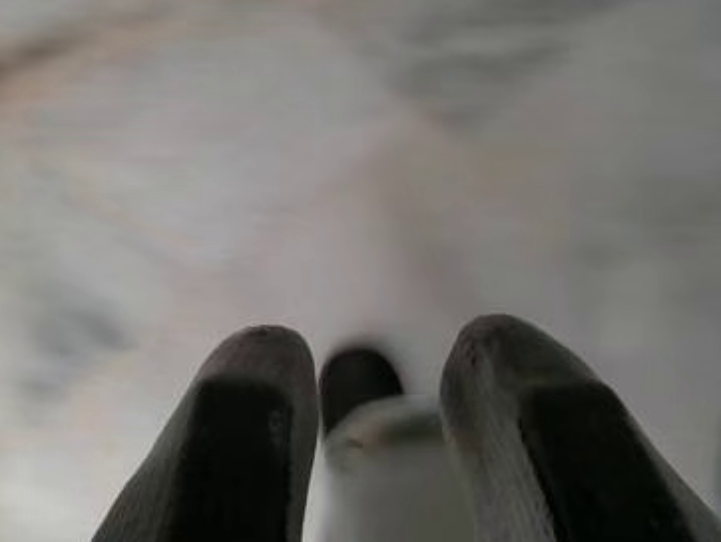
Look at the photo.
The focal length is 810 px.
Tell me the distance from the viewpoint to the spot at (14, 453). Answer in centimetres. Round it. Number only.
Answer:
66
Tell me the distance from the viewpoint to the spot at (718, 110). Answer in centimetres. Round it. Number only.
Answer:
74
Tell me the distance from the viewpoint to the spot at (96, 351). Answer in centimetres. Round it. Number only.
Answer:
65
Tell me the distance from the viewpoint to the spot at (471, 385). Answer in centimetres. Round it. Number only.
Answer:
9
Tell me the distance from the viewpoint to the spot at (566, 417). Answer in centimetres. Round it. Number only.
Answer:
7
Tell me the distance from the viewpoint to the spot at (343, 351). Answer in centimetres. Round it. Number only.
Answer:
64
